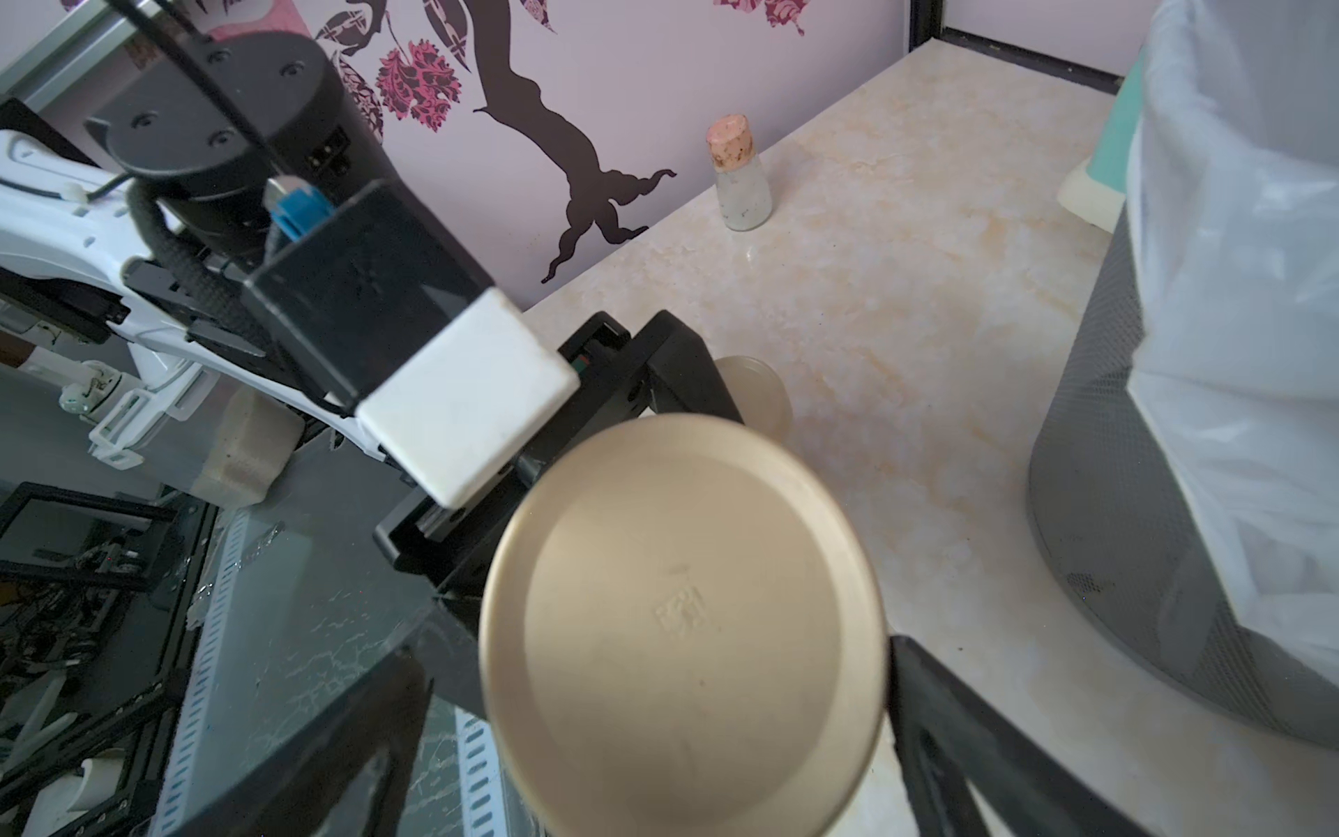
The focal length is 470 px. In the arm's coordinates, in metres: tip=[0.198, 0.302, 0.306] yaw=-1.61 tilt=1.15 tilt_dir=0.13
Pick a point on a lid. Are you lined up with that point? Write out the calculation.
Lid: at (680, 623)
Spot straight below the gripper: (655, 670)
Error right in the image ≈ 0.006 m
Error up in the image ≈ 0.007 m
Image right, in the arm's axes = (cos(yaw), sin(yaw)) = (cos(-1.61), sin(-1.61)) = (-0.039, -0.999)
Image up, in the arm's axes = (-sin(yaw), cos(yaw)) = (0.999, -0.039)
Move = error right · image right + error up · image up = 0.006 · (-0.039, -0.999) + 0.007 · (0.999, -0.039) = (0.007, -0.006) m
Goal = tip + move = (0.198, 0.302) + (0.007, -0.006) = (0.205, 0.296) m
Distance to move = √(0.007² + (-0.006)²) = 0.009 m
Lined up (within 0.02 m)? 0.009 < 0.02, so yes
